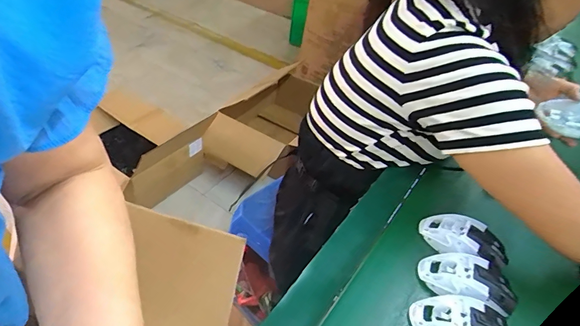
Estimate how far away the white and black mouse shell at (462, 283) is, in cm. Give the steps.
Endpoints: (416, 268), (517, 299)
Real span ≈ 13.3 cm
Span in pixels = sqrt((517 - 416)^2 + (299 - 268)^2) = 106 px
Focal length ≈ 400 px
Depth = focal length * real span / span in pixels = 400 * 13.3 / 106 = 50.2 cm
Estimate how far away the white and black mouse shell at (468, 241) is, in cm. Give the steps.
Endpoints: (417, 228), (504, 248)
Real span ≈ 12.4 cm
Span in pixels = sqrt((504 - 417)^2 + (248 - 228)^2) = 89 px
Depth = focal length * real span / span in pixels = 400 * 12.4 / 89 = 55.7 cm
